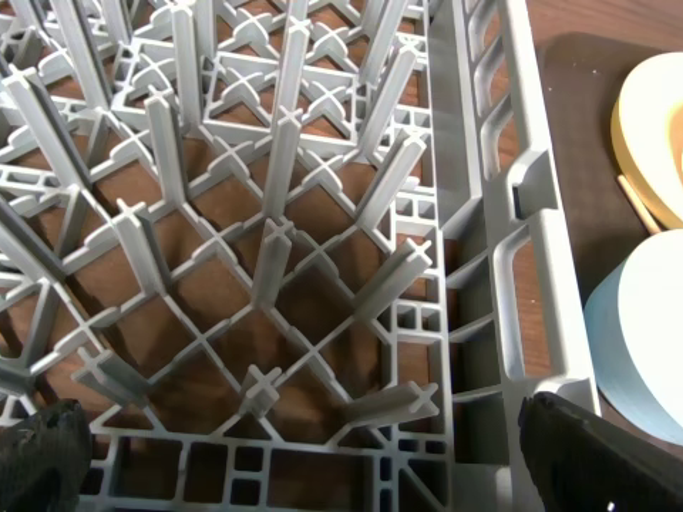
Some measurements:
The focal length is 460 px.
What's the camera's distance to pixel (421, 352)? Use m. Around 0.260 m.
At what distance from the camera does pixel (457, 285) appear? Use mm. Around 264 mm.
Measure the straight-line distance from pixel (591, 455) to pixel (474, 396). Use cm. Around 14.9 cm.
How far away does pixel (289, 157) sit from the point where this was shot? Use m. Around 0.208 m.
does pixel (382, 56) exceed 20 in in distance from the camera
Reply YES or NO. NO.
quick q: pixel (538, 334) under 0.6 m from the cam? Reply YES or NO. YES.
